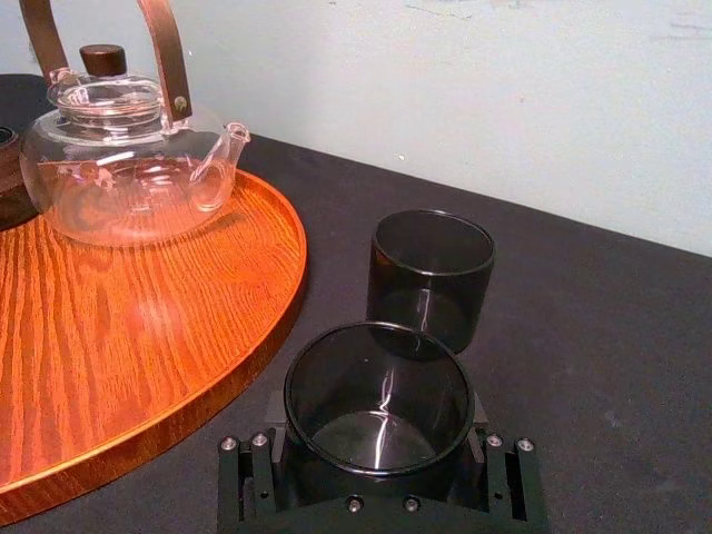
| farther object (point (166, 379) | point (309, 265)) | Point (309, 265). |
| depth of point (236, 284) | 11.2 in. |
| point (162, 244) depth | 12.6 in. |
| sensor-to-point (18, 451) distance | 7.3 in. |
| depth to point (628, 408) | 8.6 in. |
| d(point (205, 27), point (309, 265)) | 14.5 in. |
